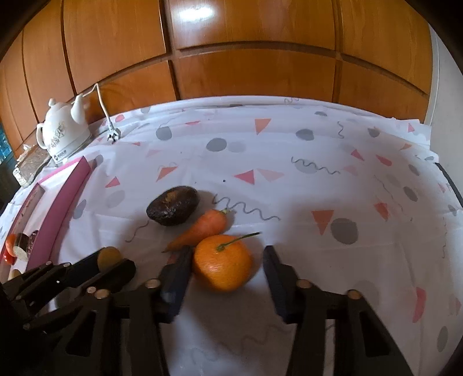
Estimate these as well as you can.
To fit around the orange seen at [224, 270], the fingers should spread 0.036 meters.
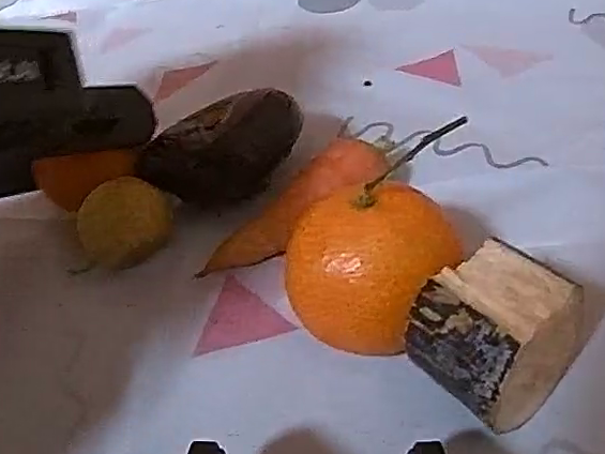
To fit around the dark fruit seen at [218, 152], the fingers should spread 0.045 meters.
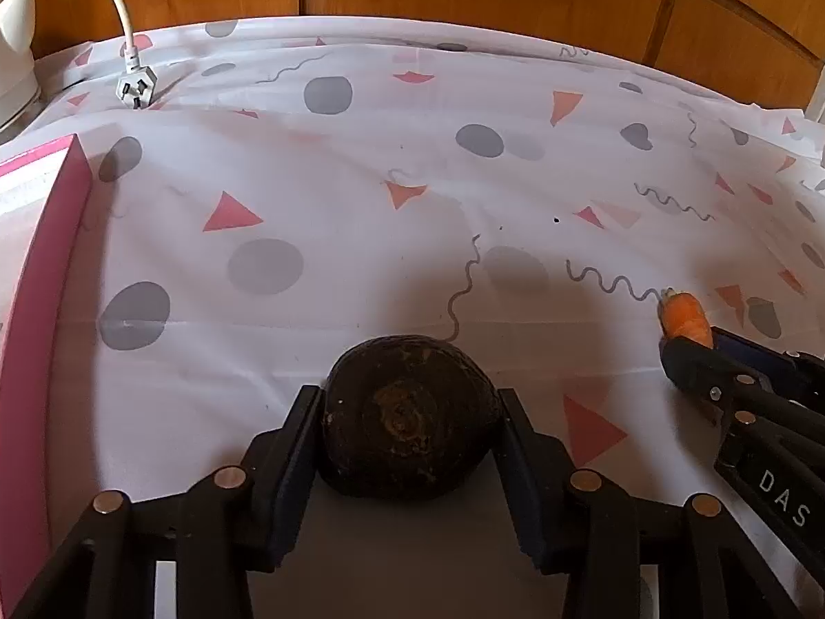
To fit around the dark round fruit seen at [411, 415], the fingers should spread 0.044 meters.
